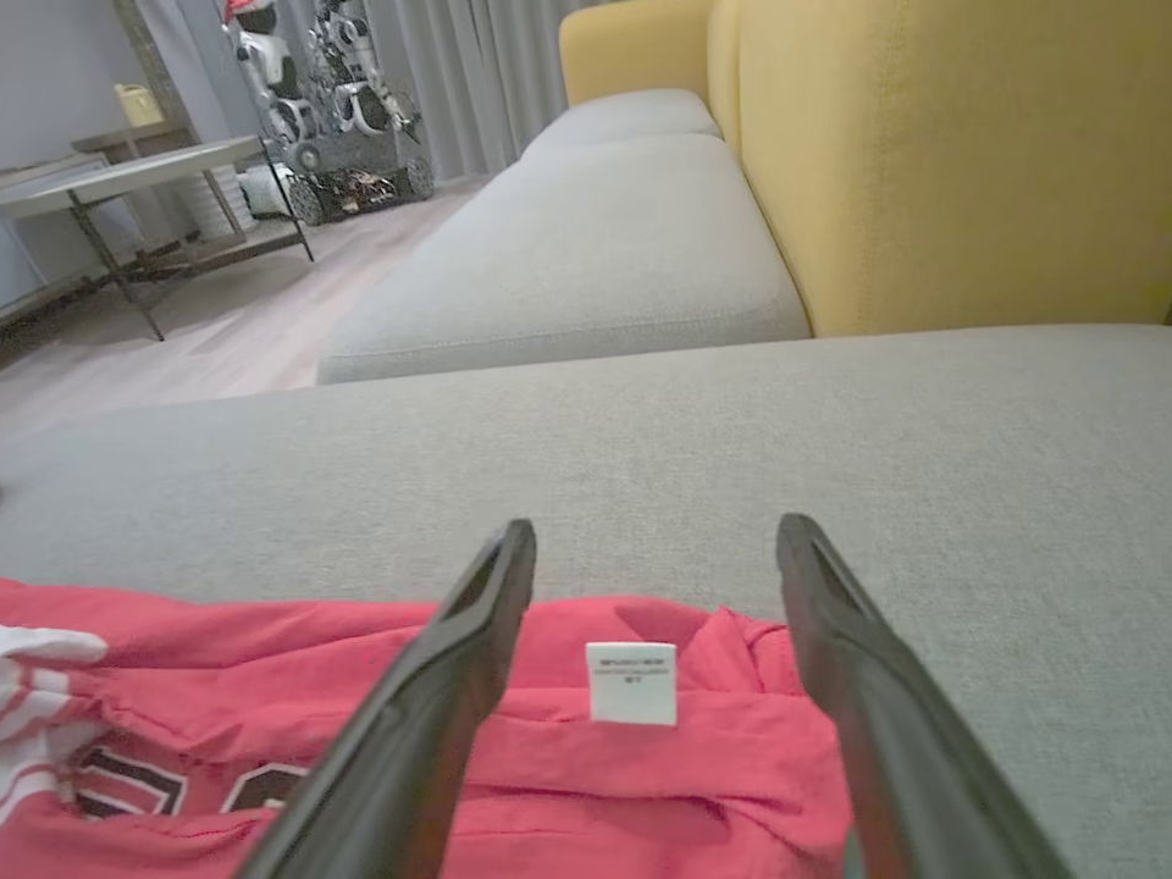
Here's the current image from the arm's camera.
[request] How wide is the tag from the gripper's point of view?
A. 0.026 m B. 0.015 m
[reply] A
